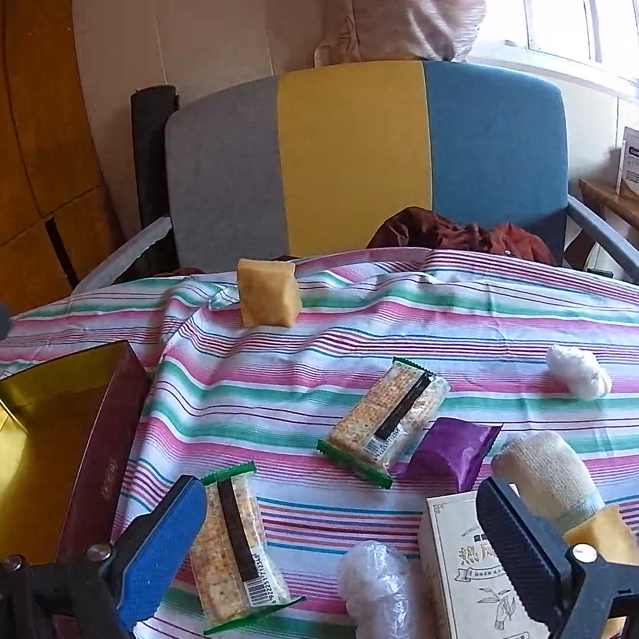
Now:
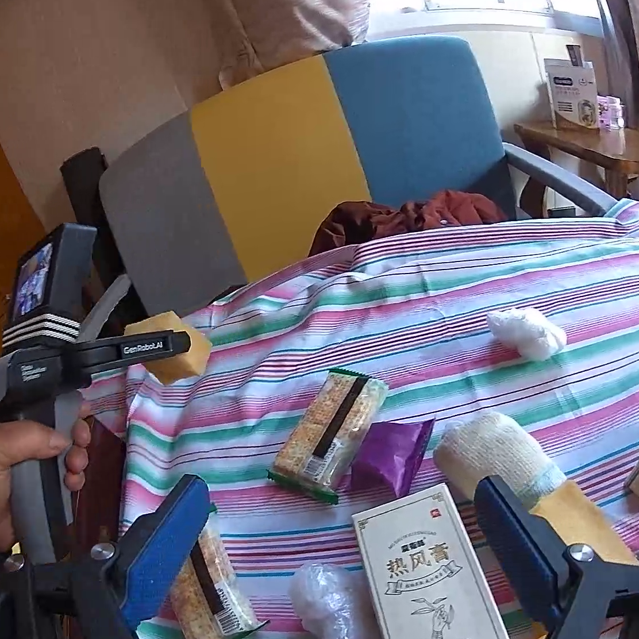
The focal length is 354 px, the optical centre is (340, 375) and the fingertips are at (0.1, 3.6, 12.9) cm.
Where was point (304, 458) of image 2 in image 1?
[364, 436]
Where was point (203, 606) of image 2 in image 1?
[231, 570]
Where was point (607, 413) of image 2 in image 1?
[634, 460]
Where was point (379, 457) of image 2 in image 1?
[446, 450]
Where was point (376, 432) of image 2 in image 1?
[445, 426]
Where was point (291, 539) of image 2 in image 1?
[334, 515]
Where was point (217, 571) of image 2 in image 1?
[254, 535]
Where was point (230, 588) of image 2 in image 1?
[266, 555]
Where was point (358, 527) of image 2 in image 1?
[433, 510]
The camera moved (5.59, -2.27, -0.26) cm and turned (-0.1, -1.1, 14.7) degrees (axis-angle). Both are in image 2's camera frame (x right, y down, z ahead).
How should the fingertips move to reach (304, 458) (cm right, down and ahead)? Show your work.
Same point in image 1: (364, 436)
Lens distortion: small
With the camera's turn undone = (364, 436) rotated by (0.1, 1.1, -14.7) degrees = (385, 427)
Parallax in x = 385 − 304 = 81 px
Pixels from centre = 385 − 340 = 45 px
Depth = (focal length × move right − pixels from centre × move ahead) / parallax = (354 × 5.59 − 45 × (-0.26)) / 81 = (1978.86 − (-11.7)) / 81 = 1990.56 / 81 = 24.6 cm
Right of the camera ≈ -2.6 cm
Down from the camera ≈ 5.9 cm
Offset = (right, down, depth) − fingertips = (-2.6, 5.9, 24.6) − (0.1, 3.6, 12.9) = (-2.7, 2.3, 11.7) cm
Between the fingers? no
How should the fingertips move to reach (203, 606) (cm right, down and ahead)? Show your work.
Same point in image 1: (231, 570)
Lens distortion: too large to triangulate
Depth by eye ≈ 16.9 cm
Right of the camera ≈ -8.3 cm
Down from the camera ≈ 14.0 cm
Offset = (right, down, depth) − fingertips = (-8.3, 14.0, 16.9) − (0.1, 3.6, 12.9) = (-8.4, 10.4, 4.0) cm
Between the fingers? no
